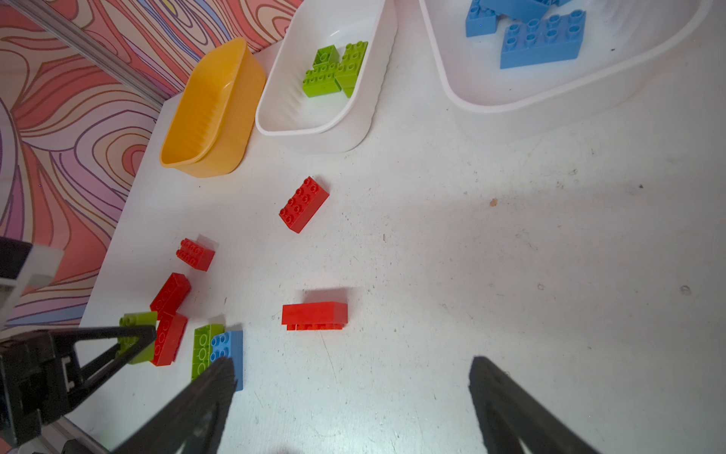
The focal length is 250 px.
Would the lime green lego at <208, 331> have to move leftward in the picture to reach its centre?
(a) yes (b) no
b
Measuring how far the blue lego at <543, 41> is from the lime green lego at <208, 331>, with the tape's end hooked on the blue lego at <543, 41>, which way does the tape run across the photo: right or left?
(a) right (b) left
b
Excluding the object nearer the left edge of the view, which one remains, the red lego at <308, 197> or the blue lego at <543, 41>?
(a) the red lego (b) the blue lego
b
